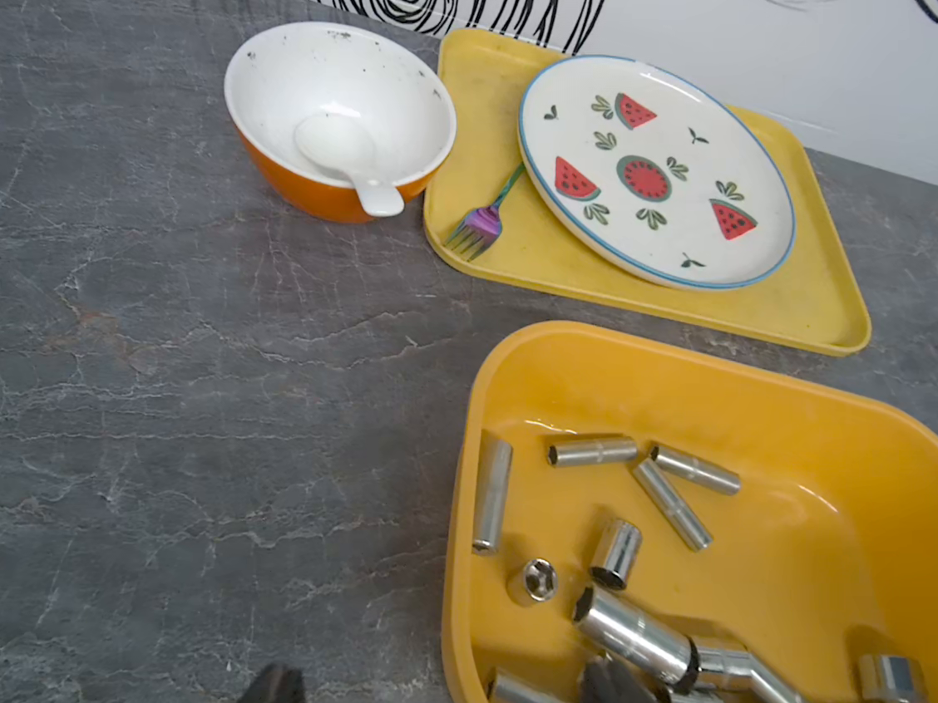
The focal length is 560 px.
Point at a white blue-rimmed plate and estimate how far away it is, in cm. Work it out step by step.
Location: (659, 182)
Endpoints: (534, 78), (774, 270)
Apparent span = sqrt((774 - 534)^2 + (270 - 78)^2) = 307 px
True span: about 20.4 cm
Depth = focal length * true span / apparent span = 560 * 20.4 / 307 = 37.2 cm
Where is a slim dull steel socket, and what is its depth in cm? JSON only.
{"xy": [676, 511], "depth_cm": 27.2}
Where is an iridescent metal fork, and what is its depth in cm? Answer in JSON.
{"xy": [476, 230], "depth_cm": 33.2}
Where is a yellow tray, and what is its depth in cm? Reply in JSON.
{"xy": [859, 556], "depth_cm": 29.1}
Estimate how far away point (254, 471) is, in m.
0.24
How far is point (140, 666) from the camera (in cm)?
20.2
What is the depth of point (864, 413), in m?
0.26
